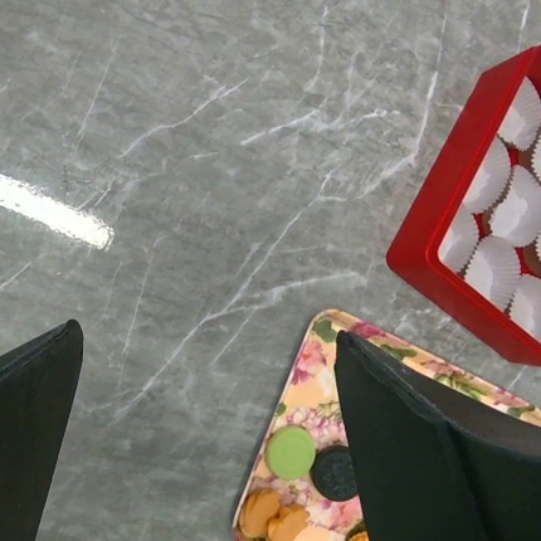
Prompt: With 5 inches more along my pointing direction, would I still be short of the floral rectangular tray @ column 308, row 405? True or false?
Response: false

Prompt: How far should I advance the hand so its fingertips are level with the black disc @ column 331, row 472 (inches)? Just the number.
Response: 2.3

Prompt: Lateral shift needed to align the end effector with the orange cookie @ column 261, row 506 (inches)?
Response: right by 1.3

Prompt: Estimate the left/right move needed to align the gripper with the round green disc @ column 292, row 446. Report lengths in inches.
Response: right by 2.3

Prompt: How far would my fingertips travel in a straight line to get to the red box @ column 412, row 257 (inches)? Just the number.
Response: 12.9

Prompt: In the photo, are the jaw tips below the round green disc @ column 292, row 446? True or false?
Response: false

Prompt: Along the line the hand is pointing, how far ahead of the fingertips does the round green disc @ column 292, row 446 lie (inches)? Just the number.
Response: 2.9

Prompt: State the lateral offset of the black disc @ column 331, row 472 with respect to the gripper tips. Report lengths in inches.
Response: right by 3.7

